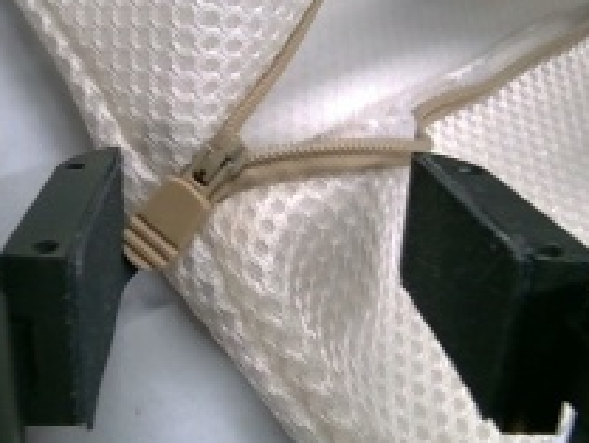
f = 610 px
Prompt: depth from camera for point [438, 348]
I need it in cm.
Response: roughly 10.7 centimetres

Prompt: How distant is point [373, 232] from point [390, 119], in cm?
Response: roughly 3.4 centimetres

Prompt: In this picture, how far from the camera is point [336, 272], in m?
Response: roughly 0.102 metres

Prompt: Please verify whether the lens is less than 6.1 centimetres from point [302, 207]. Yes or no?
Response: no

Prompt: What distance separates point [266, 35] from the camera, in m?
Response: roughly 0.098 metres

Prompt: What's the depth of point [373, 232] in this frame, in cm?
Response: roughly 10.8 centimetres

